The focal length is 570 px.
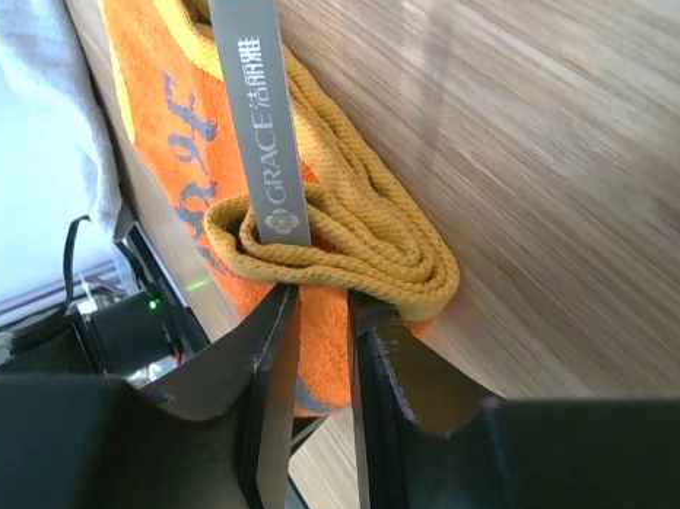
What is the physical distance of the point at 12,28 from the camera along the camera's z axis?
0.431 metres

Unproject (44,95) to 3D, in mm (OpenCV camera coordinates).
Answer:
(-239, -128, 449)

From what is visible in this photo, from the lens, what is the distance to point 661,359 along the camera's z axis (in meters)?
0.096

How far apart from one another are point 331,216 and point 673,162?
0.073 m

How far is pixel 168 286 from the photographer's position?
500mm

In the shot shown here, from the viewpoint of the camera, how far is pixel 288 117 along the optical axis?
0.351 feet

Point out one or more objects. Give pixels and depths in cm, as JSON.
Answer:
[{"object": "long grey tag", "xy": [256, 111], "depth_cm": 10.6}]

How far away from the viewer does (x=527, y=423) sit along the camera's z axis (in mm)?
34

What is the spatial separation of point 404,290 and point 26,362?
384mm

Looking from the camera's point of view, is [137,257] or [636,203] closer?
[636,203]

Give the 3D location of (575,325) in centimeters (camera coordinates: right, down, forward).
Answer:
(4.5, 1.4, 11.0)

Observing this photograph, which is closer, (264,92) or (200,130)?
(264,92)

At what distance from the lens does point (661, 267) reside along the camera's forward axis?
8.9 cm

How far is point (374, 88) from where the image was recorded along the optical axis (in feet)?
0.441

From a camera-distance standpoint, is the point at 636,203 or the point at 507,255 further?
the point at 507,255

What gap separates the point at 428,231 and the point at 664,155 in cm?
6.0

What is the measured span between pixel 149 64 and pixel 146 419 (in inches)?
7.83

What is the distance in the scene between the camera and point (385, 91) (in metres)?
0.131
